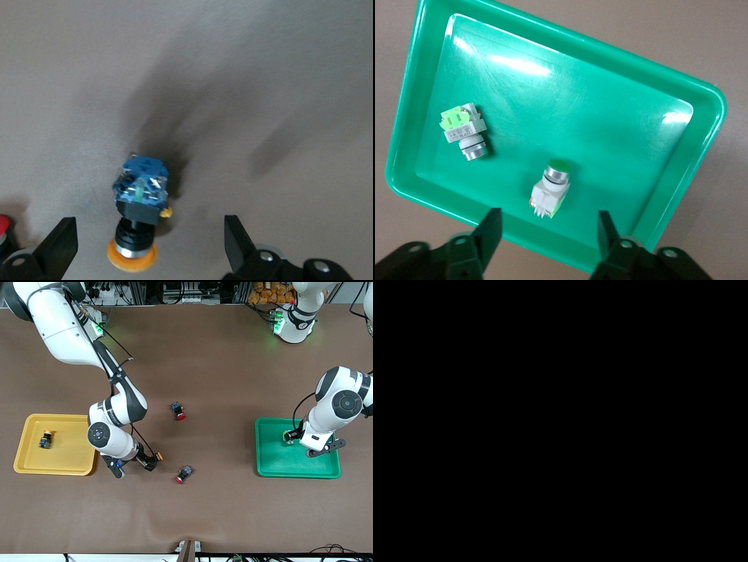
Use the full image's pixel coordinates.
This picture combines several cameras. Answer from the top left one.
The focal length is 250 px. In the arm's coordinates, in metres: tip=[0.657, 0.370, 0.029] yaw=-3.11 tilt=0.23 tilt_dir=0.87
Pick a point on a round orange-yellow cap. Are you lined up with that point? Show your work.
Round orange-yellow cap: at (131, 261)
Where the gripper would land: (152, 215)
Offset right in the image ≈ -0.016 m
Offset up in the image ≈ -0.038 m
Image right, in the arm's axes = (cos(yaw), sin(yaw)) = (cos(-3.11), sin(-3.11)) = (-1.000, -0.032)
Image up, in the arm's axes = (-sin(yaw), cos(yaw)) = (0.032, -1.000)
Move = offset right · image right + offset up · image up = -0.016 · (-1.000, -0.032) + (-0.038) · (0.032, -1.000) = (0.015, 0.039) m
Target = tip + move = (0.657, 0.370) + (0.015, 0.039) = (0.672, 0.409) m
Length of the move = √(0.015² + 0.039²) = 0.042 m
Lined up (within 0.02 m)? 0.042 ≥ 0.02, so no
